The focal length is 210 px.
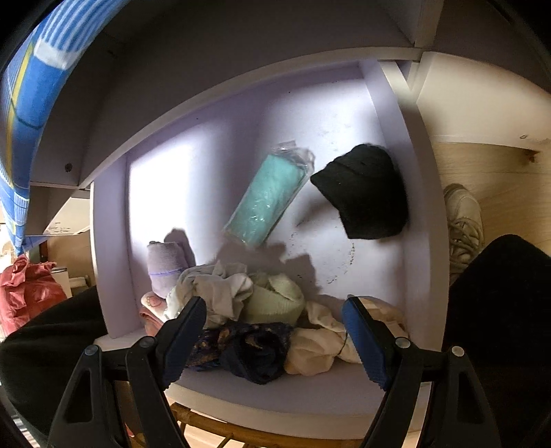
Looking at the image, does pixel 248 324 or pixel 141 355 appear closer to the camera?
pixel 141 355

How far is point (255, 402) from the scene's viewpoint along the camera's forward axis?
15.5 cm

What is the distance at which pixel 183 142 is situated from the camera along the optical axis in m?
0.29

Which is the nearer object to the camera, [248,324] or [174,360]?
[174,360]

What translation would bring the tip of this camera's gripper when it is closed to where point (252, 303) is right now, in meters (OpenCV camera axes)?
(-0.024, 0.029, 0.080)

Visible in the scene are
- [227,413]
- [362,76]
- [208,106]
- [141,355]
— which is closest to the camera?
[141,355]

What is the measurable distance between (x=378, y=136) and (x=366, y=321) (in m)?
0.20

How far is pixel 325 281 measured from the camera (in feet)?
0.74

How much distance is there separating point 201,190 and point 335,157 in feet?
0.60

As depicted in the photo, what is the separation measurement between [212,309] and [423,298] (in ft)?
0.64

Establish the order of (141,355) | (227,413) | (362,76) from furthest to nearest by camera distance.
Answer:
1. (362,76)
2. (227,413)
3. (141,355)

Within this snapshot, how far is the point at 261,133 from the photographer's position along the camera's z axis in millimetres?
245

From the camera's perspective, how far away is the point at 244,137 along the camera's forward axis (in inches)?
9.99

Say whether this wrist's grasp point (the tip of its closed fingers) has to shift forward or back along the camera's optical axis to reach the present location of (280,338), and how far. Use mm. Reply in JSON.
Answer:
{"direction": "forward", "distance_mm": 53}

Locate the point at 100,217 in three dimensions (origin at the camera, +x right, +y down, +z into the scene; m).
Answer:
(-0.321, -0.040, 0.291)

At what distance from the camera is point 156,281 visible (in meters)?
0.28

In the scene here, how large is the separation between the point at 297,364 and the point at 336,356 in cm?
5.8

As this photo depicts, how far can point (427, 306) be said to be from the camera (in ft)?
0.42

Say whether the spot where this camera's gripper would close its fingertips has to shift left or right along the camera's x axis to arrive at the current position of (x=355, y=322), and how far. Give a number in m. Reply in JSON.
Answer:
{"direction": "right", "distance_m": 0.040}

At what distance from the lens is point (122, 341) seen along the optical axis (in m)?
0.28

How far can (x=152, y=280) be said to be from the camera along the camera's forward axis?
279 mm

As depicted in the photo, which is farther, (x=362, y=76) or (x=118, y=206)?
(x=118, y=206)

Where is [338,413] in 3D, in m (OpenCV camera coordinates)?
(0.054, 0.146, 0.127)

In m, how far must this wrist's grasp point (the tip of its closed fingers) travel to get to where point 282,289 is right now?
0.08

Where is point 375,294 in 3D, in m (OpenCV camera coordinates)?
(0.111, 0.060, 0.208)

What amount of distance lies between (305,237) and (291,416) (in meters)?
0.18

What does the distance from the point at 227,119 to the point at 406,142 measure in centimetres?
23.5
